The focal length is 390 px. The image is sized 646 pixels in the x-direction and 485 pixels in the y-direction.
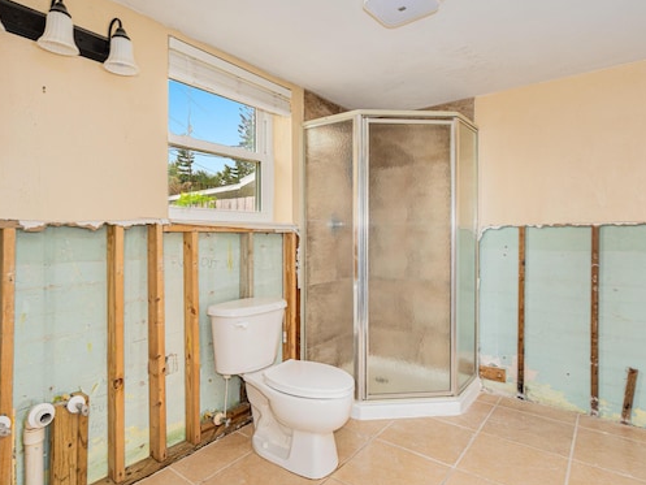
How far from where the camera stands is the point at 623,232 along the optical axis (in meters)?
2.42

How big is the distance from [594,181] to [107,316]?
2.84 meters

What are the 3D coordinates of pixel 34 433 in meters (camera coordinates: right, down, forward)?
(-1.11, 0.73, 1.41)

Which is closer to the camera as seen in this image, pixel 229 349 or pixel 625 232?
pixel 229 349

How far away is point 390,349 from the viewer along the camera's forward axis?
2.55m

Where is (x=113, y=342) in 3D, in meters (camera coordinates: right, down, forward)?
(-0.93, 0.44, 1.65)

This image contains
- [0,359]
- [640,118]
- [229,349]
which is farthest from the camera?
[640,118]

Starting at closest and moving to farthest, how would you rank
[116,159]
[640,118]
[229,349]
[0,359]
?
[0,359] → [116,159] → [229,349] → [640,118]

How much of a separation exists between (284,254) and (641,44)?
2274 mm

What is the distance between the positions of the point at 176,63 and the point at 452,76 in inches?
66.5

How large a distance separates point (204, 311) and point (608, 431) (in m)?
2.42

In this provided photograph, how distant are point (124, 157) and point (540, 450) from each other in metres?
2.54

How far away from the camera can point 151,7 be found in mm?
1709

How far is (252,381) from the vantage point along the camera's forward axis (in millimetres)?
1985

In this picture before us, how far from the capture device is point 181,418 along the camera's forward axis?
1.99 meters

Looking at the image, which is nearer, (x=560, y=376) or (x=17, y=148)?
(x=17, y=148)

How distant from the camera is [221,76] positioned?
6.94ft

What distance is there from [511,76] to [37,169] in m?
2.66

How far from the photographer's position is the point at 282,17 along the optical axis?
5.98 feet

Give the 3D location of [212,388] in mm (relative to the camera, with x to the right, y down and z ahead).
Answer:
(-628, 823, 2145)

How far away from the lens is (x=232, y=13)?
1.78m

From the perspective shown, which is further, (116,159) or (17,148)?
(116,159)

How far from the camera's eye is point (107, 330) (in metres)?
1.68
